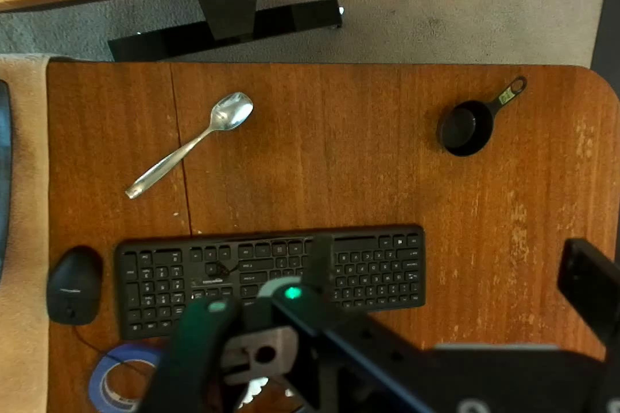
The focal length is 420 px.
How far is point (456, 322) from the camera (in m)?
0.751
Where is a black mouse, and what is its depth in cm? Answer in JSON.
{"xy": [74, 284], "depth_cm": 54.2}
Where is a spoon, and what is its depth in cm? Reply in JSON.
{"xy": [196, 140], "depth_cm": 57.1}
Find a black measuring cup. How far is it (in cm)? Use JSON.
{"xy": [465, 129], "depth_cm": 67.5}
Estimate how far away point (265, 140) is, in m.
0.600
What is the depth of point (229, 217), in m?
0.609
